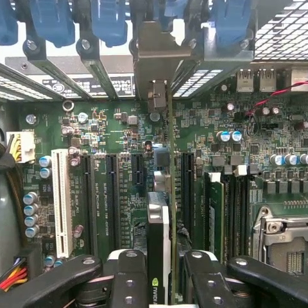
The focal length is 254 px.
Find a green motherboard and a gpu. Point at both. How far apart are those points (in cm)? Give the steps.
Green motherboard: pixel (115, 127), depth: about 20.7 cm
Gpu: pixel (159, 240), depth: about 12.8 cm
Gap across the image: about 7.3 cm
Depth gap = 20.7 - 12.8 = 7.9 cm
Straight-line distance = sqrt(gap across the image^2 + depth gap^2) = sqrt(7.3^2 + 7.9^2) = 10.8 cm
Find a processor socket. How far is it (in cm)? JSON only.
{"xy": [295, 240], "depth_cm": 21.7}
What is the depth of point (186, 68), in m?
0.11
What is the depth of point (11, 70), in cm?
11.2
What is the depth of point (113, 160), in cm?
20.6
